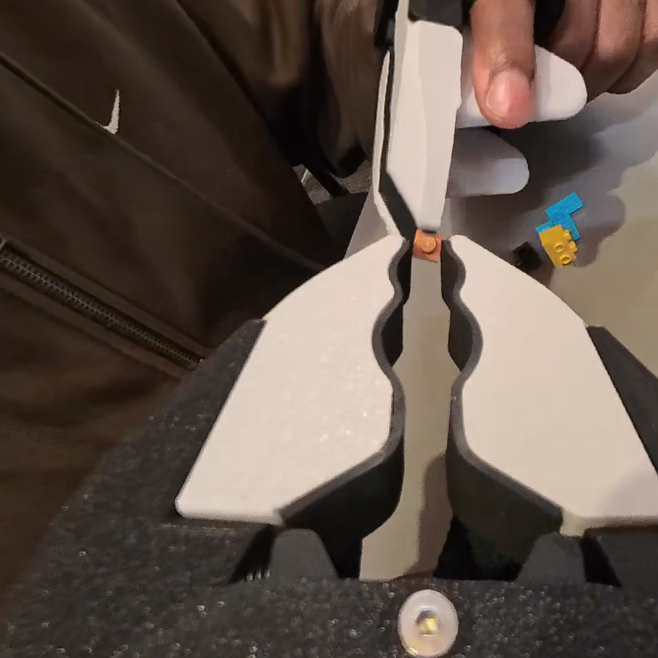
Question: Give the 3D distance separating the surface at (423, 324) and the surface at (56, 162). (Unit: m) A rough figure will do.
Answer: 0.20 metres.

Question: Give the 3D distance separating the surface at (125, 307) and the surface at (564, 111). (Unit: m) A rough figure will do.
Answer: 0.24 metres.

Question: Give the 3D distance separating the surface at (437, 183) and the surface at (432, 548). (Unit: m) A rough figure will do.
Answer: 0.13 metres.

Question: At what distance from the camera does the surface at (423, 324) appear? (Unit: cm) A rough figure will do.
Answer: 24 centimetres.

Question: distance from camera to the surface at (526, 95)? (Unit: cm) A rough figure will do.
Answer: 12 centimetres.

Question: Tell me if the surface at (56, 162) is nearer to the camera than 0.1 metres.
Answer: No.

